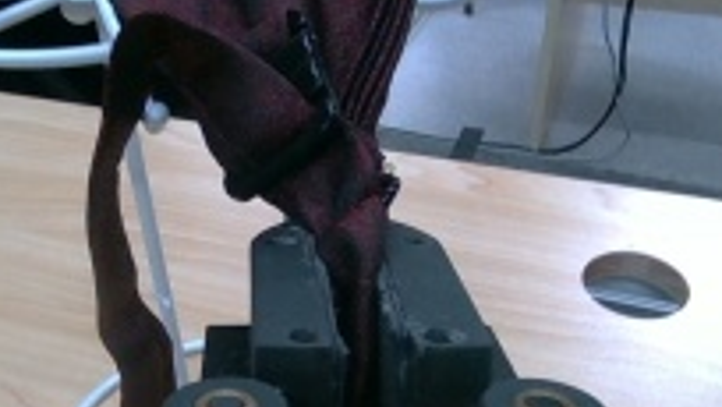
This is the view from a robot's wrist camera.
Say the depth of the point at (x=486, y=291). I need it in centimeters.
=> 39cm
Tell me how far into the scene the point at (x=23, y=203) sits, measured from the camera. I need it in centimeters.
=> 47cm
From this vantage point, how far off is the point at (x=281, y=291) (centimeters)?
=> 9cm
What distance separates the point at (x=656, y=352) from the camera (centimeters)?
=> 36cm
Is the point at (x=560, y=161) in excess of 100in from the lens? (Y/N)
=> N
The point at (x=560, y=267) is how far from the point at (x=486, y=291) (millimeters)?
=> 43mm
